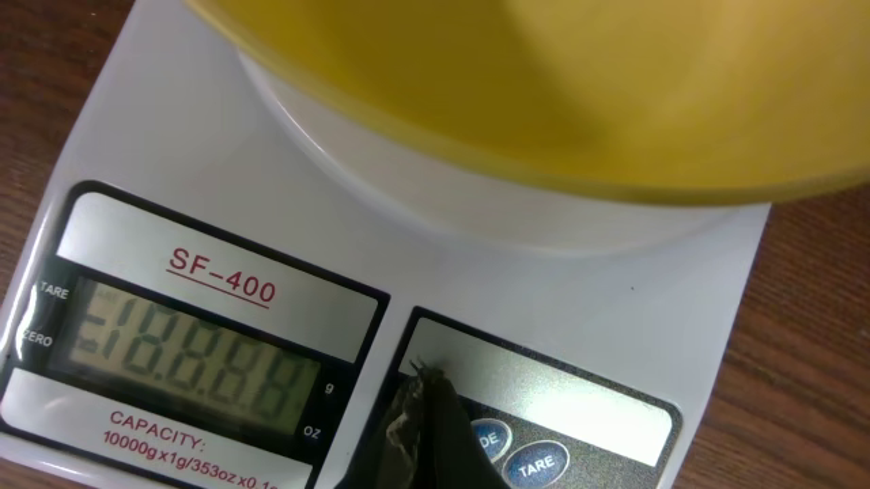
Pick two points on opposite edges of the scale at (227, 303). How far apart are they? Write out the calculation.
True size ≈ 15.1 cm
Edges: (38, 211), (690, 438)
Size in the image = √((690 - 38)² + (438 - 211)²) = 690 px
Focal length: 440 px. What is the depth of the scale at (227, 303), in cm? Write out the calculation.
Depth = focal length × true size / size in the image = 440 × 15.1 / 690 = 9.6 cm
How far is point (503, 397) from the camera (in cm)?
9.8
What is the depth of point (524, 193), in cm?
8.2
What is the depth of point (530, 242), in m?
0.088
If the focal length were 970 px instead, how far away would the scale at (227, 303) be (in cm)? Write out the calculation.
Depth = focal length × true size / size in the image = 970 × 15.1 / 690 = 21.2 cm
